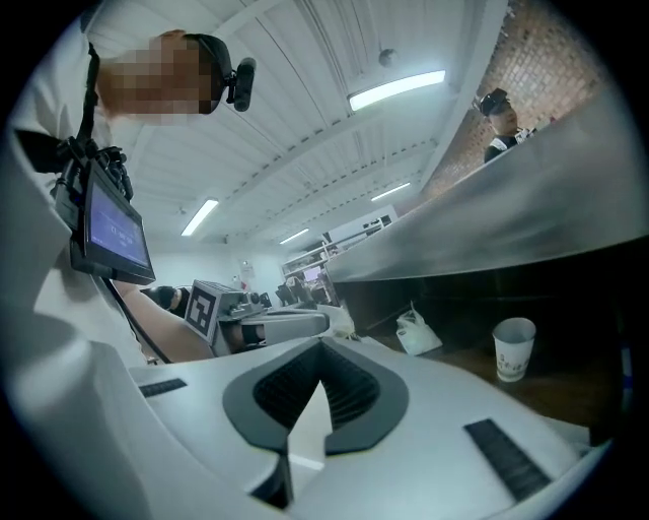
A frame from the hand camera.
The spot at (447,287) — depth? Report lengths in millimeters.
about 517 mm

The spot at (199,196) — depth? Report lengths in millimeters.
about 2020 mm

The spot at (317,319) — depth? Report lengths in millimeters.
about 172 mm

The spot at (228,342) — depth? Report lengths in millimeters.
about 148 mm

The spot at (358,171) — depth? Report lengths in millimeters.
about 2909 mm

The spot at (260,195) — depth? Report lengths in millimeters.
about 2705 mm

